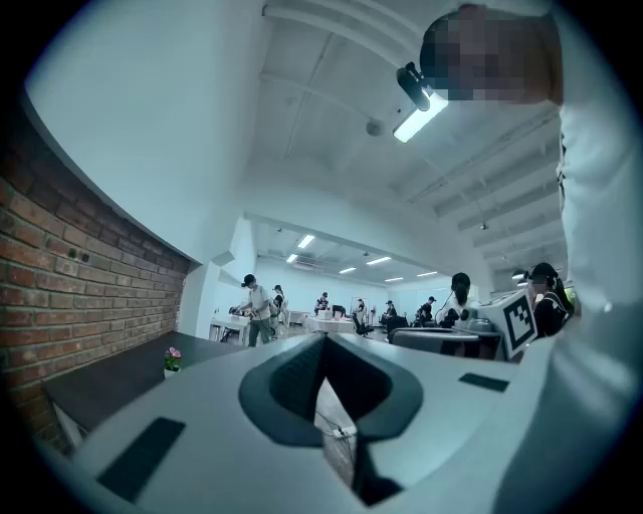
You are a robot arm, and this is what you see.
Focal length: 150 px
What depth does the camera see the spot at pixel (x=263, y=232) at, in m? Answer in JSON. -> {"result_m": 4.2}
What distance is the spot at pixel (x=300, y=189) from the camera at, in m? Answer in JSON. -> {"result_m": 1.9}
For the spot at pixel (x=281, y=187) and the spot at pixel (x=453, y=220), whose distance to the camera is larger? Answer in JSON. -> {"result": "spot at pixel (x=453, y=220)"}
